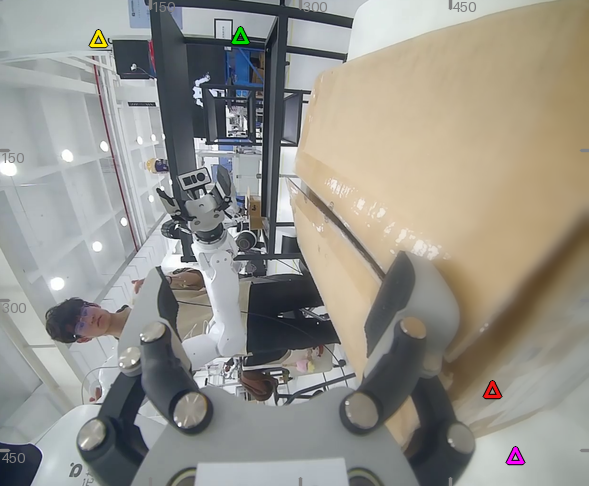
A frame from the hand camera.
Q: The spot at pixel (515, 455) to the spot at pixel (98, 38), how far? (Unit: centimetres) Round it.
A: roughly 485 centimeters
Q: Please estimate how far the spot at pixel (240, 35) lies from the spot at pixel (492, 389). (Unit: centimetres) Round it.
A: roughly 418 centimeters
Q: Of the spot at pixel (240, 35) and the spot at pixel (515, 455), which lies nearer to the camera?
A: the spot at pixel (515, 455)
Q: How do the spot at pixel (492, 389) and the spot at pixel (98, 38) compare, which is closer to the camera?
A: the spot at pixel (492, 389)
